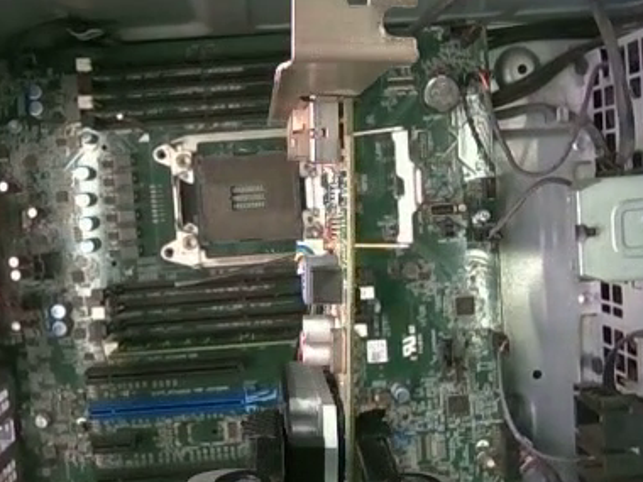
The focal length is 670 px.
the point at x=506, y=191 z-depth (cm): 39.4
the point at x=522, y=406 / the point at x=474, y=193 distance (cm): 13.6
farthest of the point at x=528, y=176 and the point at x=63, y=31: point at x=528, y=176
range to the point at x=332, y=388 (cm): 15.3
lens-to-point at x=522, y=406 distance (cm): 41.6
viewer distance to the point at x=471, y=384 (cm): 39.8
